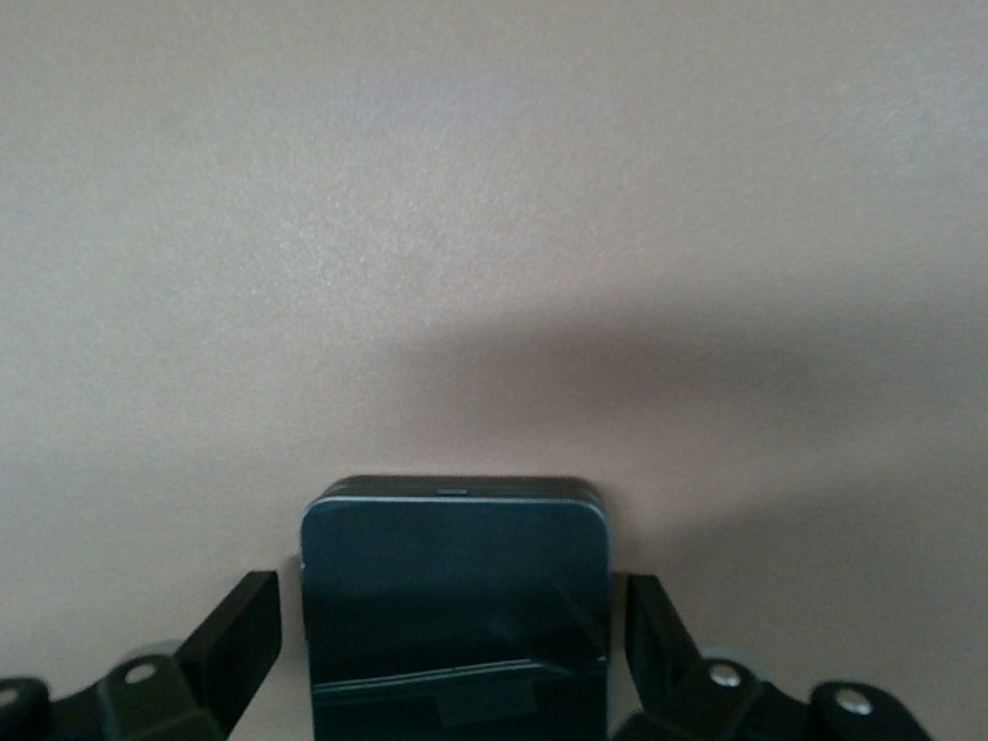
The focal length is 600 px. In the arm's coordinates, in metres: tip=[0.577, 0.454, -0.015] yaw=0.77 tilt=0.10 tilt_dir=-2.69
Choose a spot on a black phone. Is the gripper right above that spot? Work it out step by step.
Black phone: pixel (453, 595)
Spot straight below the gripper: (458, 590)
Offset right in the picture ≈ 0.003 m
Offset up in the picture ≈ 0.011 m
Picture right, in the arm's axes = (cos(yaw), sin(yaw)) = (cos(0.77), sin(0.77)) = (0.718, 0.696)
Picture up, in the arm's axes = (-sin(yaw), cos(yaw)) = (-0.696, 0.718)
Move = offset right × picture right + offset up × picture up = 0.003 × (0.718, 0.696) + 0.011 × (-0.696, 0.718) = (-0.006, 0.010) m
New position = tip + move = (0.577, 0.454) + (-0.006, 0.010) = (0.571, 0.464) m
Length of the move = √((-0.006)² + 0.010²) = 0.012 m
Lined up (within 0.02 m)? 0.012 < 0.02, so yes
